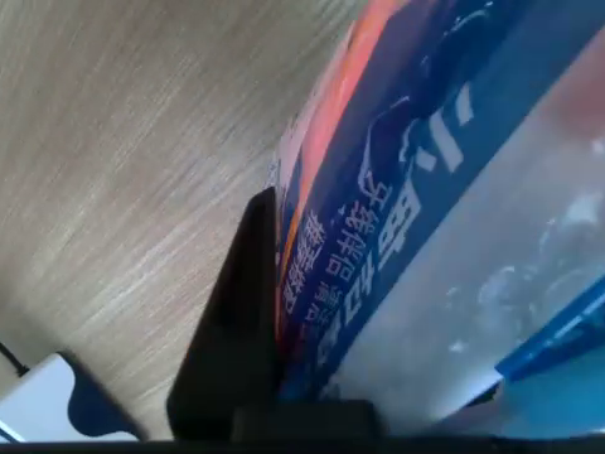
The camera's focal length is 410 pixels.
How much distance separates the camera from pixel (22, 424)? The camera is 25.8 centimeters from pixel (22, 424).
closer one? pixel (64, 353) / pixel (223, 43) Pixel (223, 43) is closest.
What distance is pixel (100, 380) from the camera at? 29.7 centimeters, roughly.
